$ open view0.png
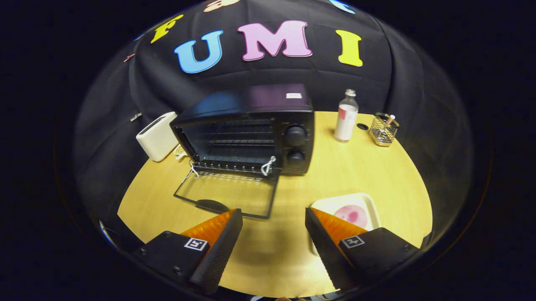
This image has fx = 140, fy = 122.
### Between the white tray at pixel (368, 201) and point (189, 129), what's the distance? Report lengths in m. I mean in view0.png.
0.49 m

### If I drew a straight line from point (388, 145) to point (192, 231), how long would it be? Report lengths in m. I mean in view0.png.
0.58 m

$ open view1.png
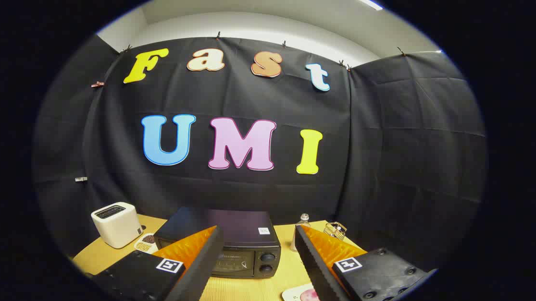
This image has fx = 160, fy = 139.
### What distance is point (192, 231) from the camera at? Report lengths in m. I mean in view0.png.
0.08 m

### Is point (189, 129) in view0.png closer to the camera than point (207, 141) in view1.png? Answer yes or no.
yes

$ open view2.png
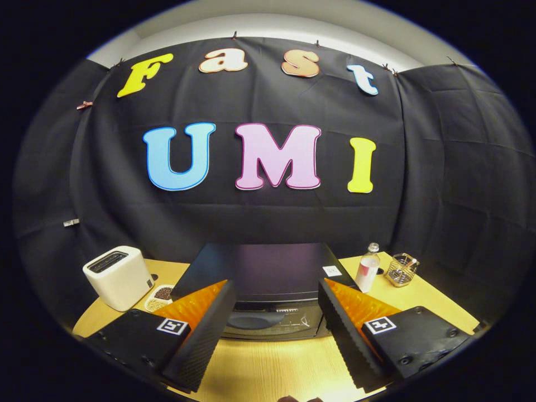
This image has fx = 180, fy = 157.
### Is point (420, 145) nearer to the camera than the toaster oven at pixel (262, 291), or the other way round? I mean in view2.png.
the toaster oven at pixel (262, 291)

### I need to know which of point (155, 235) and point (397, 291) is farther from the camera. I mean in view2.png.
point (155, 235)

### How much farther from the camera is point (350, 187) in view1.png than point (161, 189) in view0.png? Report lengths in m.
0.67 m

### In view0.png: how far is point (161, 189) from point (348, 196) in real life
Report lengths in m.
0.57 m

